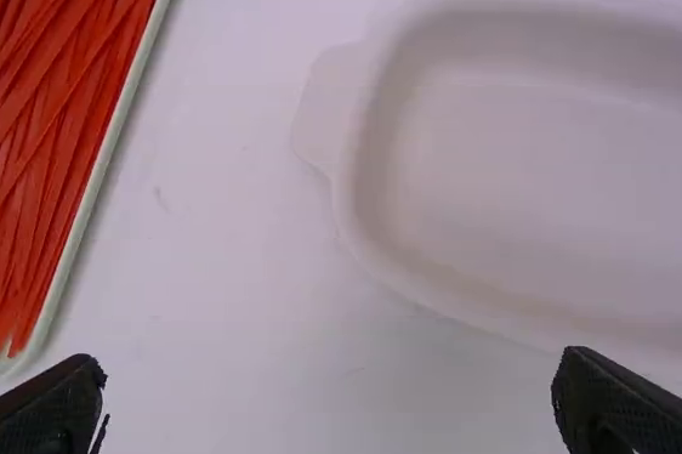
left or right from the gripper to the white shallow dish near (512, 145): right
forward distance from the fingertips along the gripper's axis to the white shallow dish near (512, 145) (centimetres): 15
